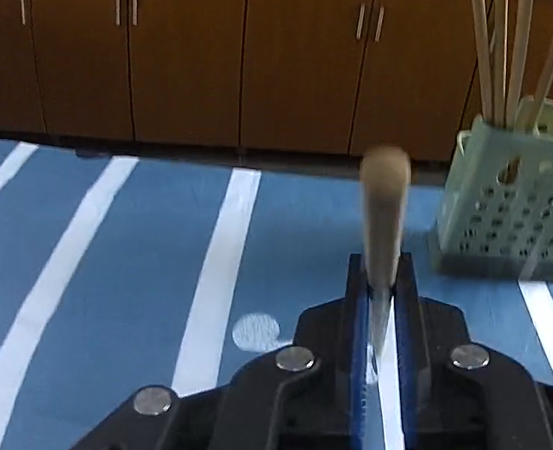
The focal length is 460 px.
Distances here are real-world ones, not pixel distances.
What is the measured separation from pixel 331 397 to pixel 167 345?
0.26 m

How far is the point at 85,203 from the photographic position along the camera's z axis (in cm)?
42.0

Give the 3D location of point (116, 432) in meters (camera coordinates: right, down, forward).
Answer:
(-0.028, 0.035, 0.069)

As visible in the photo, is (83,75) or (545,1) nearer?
(545,1)

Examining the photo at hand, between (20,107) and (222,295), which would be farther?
(20,107)

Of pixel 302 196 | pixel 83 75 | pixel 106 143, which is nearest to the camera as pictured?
pixel 302 196

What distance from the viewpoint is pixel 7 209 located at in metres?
0.40

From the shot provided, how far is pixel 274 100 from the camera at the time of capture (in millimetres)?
1489

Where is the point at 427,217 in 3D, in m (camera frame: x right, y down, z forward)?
(0.145, -0.006, 0.430)

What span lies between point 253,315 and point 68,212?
205 millimetres

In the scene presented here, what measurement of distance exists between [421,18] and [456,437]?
1.44 meters

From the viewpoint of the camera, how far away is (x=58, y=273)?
35.2cm

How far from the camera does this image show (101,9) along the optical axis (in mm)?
1303

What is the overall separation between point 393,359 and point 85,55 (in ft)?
4.83

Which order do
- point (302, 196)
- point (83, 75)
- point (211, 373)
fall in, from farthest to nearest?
1. point (83, 75)
2. point (302, 196)
3. point (211, 373)

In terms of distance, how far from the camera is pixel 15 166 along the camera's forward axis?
45.3 cm

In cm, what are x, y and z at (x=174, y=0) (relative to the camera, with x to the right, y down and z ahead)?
(-34.3, -66.4, 127.9)

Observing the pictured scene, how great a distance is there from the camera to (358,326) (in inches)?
3.71

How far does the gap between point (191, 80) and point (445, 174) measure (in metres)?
0.96

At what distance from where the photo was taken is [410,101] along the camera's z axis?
4.816ft

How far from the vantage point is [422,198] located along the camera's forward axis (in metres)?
0.45

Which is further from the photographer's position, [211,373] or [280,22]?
[280,22]

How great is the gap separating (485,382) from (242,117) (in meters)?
1.53
